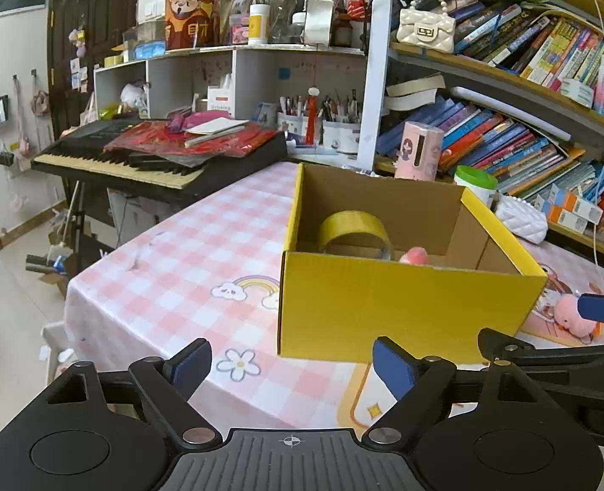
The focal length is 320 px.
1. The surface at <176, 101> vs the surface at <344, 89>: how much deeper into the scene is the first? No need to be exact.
16 cm.
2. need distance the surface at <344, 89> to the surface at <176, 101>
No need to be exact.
64 cm.
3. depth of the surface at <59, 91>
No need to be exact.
156 cm.
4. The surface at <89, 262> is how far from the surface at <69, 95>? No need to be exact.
136 cm.
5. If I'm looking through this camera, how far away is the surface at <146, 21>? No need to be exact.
107 cm.
